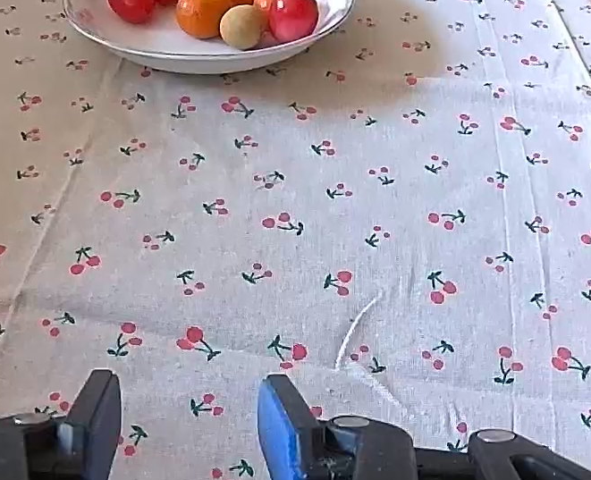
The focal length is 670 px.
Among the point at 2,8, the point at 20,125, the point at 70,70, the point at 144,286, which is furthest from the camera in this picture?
the point at 2,8

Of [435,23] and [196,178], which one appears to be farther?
[435,23]

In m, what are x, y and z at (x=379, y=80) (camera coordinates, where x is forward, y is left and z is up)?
(0.393, -0.052, 0.095)

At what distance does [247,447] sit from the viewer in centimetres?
24.1

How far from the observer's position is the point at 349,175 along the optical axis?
33.9 centimetres

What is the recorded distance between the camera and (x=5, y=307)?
270 millimetres

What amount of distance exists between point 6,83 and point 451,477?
368 millimetres

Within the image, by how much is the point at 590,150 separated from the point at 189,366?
257 millimetres

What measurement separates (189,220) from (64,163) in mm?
79

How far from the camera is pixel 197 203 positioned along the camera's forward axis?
1.053ft

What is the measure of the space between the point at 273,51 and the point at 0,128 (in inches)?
6.25

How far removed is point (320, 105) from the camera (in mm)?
372

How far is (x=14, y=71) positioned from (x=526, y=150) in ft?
1.018

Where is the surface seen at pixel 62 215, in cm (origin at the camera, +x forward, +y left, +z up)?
(30.8, 11.2, 1.2)

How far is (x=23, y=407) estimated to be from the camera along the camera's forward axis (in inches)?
9.52

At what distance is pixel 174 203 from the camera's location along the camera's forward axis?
32.0cm

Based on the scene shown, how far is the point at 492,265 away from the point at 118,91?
230mm

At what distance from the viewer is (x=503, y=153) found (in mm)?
356

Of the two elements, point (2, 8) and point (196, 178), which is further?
point (2, 8)

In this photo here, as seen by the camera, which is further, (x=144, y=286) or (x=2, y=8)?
(x=2, y=8)

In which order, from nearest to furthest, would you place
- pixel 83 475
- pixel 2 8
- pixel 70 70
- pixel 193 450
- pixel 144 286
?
1. pixel 83 475
2. pixel 193 450
3. pixel 144 286
4. pixel 70 70
5. pixel 2 8

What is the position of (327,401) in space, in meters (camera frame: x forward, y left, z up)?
(0.256, -0.014, -0.063)

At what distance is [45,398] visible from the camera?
0.246 m
